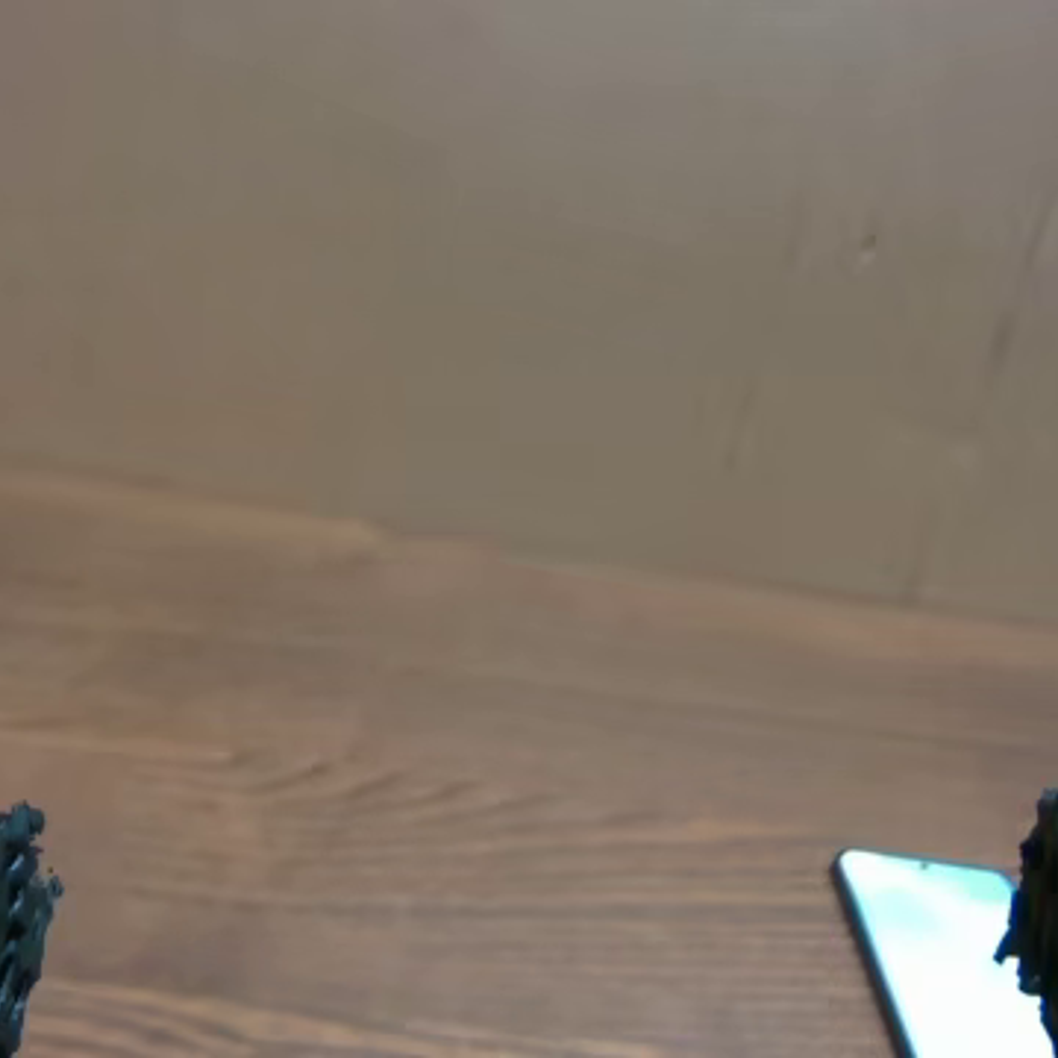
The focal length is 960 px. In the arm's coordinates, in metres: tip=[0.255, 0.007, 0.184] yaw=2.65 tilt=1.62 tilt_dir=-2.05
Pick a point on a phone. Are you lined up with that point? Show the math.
Phone: pixel (927, 906)
Spot straight below the gripper: below the image
Error right in the image ~ 0.204 m
Error up in the image ~ 0.212 m
Image right, in the arm's axes = (cos(yaw), sin(yaw)) = (cos(2.65), sin(2.65)) = (-0.882, 0.472)
Image up, in the arm's axes = (-sin(yaw), cos(yaw)) = (-0.472, -0.882)
Move = error right * image right + error up * image up = 0.204 * (-0.882, 0.472) + 0.212 * (-0.472, -0.882) = (-0.280, -0.091) m
New position = tip + move = (0.255, 0.007) + (-0.280, -0.091) = (-0.025, -0.084) m
Distance to move = sqrt((-0.280)**2 + (-0.091)**2) = 0.294 m
Lined up (within 0.02 m)? 0.294 >= 0.02, so no
